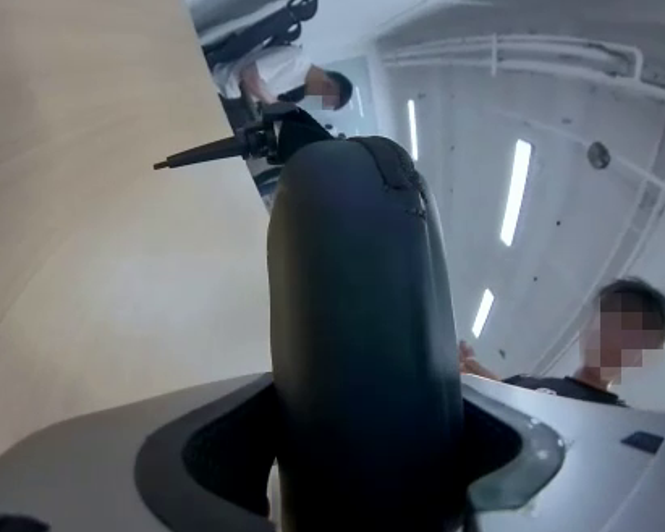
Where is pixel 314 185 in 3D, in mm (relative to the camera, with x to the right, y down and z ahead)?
(-7, -29, 86)

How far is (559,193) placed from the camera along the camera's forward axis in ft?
7.09

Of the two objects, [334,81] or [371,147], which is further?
[334,81]

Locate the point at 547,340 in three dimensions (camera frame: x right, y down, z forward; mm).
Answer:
(3166, 1153, 2810)

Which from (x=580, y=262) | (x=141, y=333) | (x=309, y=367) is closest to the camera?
(x=309, y=367)

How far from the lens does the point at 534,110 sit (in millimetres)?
2098

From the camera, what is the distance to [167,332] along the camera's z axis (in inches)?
11.27

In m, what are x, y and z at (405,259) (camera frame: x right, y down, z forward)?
(0.024, -0.002, 0.077)

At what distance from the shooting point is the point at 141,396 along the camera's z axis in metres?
0.21

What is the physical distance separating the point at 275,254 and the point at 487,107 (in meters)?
4.42

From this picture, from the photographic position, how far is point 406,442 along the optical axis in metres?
0.07

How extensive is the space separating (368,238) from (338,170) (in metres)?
0.03

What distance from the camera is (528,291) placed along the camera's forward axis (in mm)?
3120

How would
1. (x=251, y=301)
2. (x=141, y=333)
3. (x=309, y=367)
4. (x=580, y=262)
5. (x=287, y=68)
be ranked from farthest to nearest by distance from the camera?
(x=580, y=262) → (x=287, y=68) → (x=251, y=301) → (x=141, y=333) → (x=309, y=367)

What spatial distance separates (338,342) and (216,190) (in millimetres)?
538

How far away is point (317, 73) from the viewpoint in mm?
1177

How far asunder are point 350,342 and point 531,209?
3861mm

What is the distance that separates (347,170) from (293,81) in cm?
150.4

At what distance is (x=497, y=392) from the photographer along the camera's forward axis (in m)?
0.07

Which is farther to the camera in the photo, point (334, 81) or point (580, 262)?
point (580, 262)

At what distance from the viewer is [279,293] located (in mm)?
92

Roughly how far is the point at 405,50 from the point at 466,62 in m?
1.63

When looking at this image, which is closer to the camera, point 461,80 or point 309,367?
point 309,367
